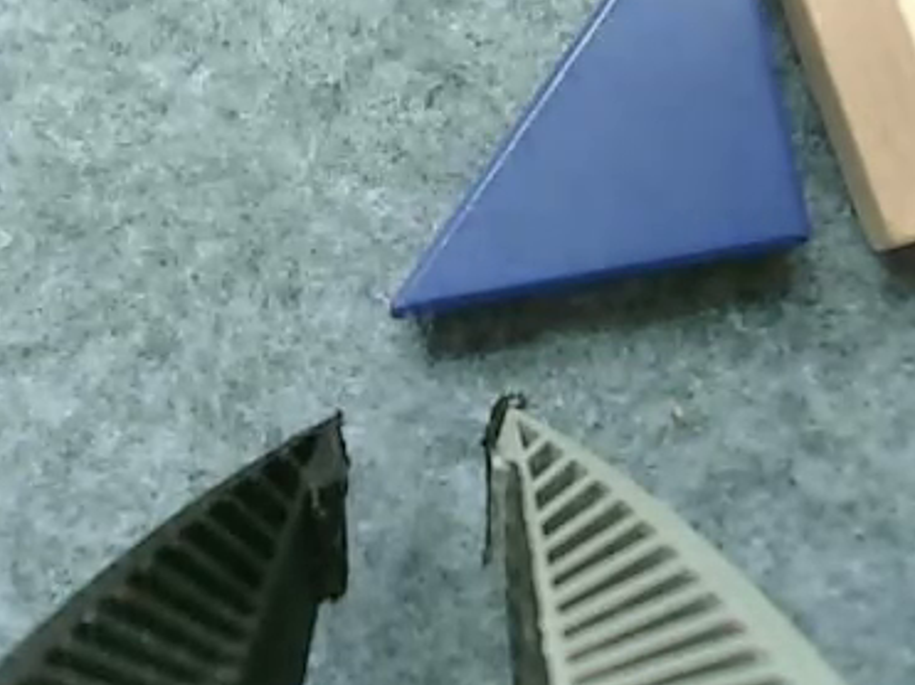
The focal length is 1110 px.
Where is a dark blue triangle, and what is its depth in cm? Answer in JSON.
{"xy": [642, 141], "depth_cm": 12.6}
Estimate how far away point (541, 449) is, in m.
0.110
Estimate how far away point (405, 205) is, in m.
0.139
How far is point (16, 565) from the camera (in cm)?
14.3
